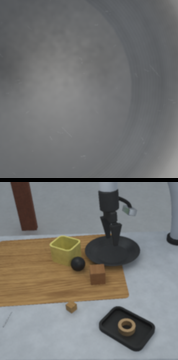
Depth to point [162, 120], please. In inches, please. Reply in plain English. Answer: It's about 7.4 in away.
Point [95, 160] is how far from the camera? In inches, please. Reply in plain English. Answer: About 7.8 in.
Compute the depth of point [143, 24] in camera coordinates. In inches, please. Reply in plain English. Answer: Approximately 6.7 in.
